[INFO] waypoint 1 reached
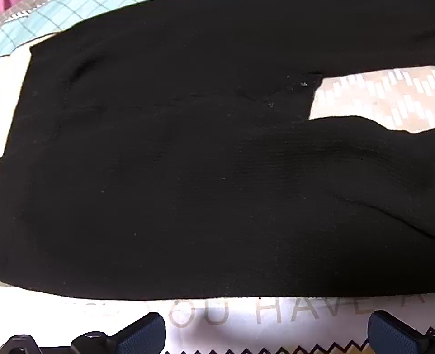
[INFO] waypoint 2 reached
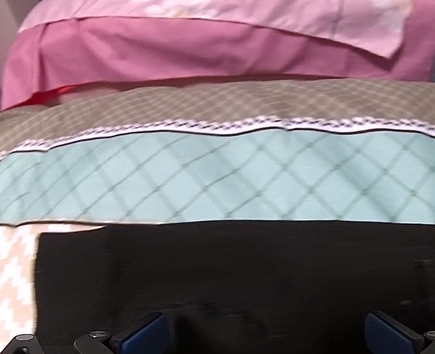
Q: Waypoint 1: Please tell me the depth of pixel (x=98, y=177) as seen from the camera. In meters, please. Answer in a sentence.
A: Looking through the camera, pixel (x=98, y=177) is about 0.239 m away.
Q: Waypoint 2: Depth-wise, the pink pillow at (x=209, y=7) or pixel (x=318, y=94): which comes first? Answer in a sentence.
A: Weighing the pink pillow at (x=209, y=7) against pixel (x=318, y=94) for camera distance, the nearer is pixel (x=318, y=94).
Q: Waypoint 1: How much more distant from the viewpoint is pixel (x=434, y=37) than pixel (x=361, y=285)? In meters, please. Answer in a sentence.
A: The additional distance from the camera to pixel (x=434, y=37), beyond pixel (x=361, y=285), is 0.076 m.
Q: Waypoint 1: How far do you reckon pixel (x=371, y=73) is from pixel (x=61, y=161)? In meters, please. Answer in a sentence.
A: Pixel (x=371, y=73) and pixel (x=61, y=161) sit about 0.255 m from each other.
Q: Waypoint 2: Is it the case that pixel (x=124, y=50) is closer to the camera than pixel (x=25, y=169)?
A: no
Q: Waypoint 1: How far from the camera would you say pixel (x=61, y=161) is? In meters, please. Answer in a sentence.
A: The estimated depth of pixel (x=61, y=161) from the camera is 0.256 m.
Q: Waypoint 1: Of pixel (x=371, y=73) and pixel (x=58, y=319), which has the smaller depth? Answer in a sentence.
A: From the camera's viewpoint, the closer of pixel (x=371, y=73) and pixel (x=58, y=319) is pixel (x=58, y=319).
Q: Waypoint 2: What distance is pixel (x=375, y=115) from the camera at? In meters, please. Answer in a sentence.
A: The depth of pixel (x=375, y=115) is 0.243 m.
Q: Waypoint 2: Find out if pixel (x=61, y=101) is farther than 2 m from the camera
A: no
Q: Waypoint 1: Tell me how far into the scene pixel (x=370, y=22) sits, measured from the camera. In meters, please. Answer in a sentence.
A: The image puts pixel (x=370, y=22) at a depth of 0.258 m.
